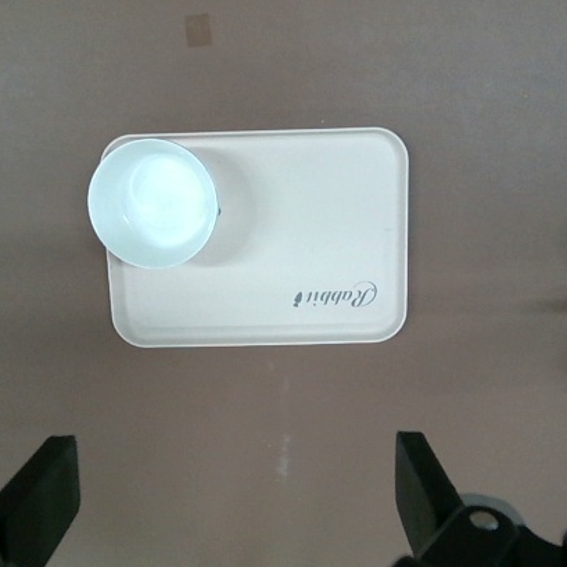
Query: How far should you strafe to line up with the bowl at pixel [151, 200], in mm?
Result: Close to 110 millimeters left.
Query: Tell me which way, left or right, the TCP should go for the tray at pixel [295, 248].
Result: Right, judging by the image.
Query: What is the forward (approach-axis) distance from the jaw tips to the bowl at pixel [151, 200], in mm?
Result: Close to 374 millimeters.
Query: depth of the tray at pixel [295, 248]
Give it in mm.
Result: It's 554 millimeters away.
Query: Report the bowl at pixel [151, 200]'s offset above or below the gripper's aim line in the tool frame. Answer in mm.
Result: Move 69 millimeters up.
